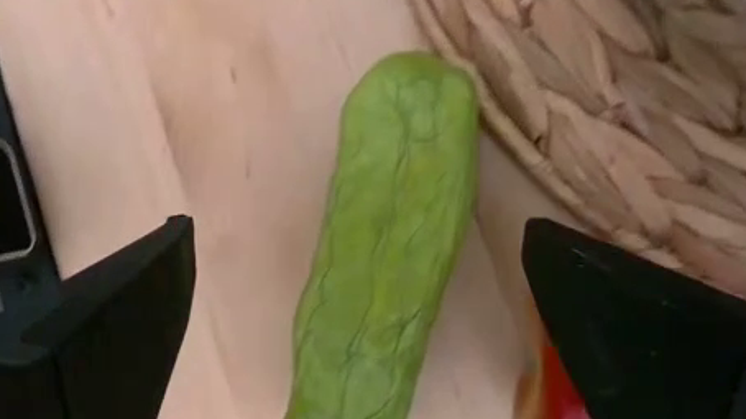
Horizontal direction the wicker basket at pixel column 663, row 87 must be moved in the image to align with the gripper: left.
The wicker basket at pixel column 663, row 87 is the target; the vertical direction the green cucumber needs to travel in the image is up.
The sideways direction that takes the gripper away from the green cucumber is left.
